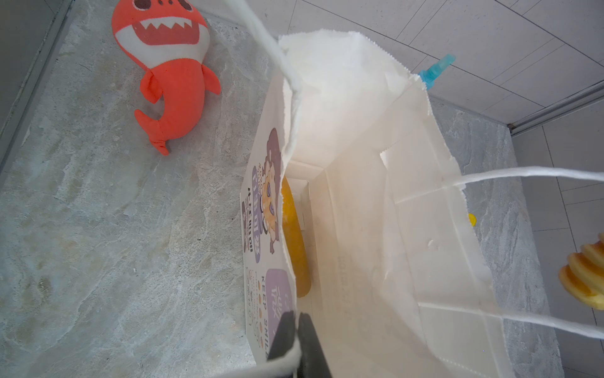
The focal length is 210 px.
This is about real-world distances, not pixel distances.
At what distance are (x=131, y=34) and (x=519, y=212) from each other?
971 mm

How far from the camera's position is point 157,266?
302 millimetres

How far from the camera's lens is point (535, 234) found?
0.63 metres

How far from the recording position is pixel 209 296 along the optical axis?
314 millimetres

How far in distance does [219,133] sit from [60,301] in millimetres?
299

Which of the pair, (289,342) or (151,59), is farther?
(151,59)

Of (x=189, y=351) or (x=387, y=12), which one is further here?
(x=387, y=12)

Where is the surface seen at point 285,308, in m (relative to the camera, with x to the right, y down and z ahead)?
(-0.003, 0.049, 0.102)

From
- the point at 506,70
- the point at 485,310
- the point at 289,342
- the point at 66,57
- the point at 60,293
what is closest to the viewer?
the point at 289,342

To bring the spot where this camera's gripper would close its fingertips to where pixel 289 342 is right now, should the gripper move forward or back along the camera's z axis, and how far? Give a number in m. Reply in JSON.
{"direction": "back", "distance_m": 0.021}

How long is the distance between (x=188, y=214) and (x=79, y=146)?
0.17 m

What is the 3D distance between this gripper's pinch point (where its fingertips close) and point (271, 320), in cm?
4.2

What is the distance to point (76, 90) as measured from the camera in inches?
12.56

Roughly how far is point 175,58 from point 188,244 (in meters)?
0.25

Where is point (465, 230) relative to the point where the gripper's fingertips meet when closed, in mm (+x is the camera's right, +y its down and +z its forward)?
(122, -31, 54)

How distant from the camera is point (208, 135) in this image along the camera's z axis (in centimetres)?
36.7

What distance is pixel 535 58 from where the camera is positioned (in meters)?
0.50

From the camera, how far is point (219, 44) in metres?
0.41

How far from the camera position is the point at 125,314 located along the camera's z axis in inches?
10.96

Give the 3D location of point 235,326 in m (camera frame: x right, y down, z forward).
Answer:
(-0.085, 0.176, 0.316)

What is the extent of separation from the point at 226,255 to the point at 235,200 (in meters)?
0.08

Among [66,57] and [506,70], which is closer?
[66,57]

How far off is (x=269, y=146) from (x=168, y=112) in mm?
273

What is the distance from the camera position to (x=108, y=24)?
1.172ft

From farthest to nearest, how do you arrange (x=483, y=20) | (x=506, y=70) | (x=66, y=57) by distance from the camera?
(x=506, y=70), (x=483, y=20), (x=66, y=57)

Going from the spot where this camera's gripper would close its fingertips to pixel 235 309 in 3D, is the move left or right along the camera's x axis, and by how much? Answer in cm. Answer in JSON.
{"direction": "left", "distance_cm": 8.5}

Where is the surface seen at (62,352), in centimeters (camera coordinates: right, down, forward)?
(-27.6, 17.0, 25.2)
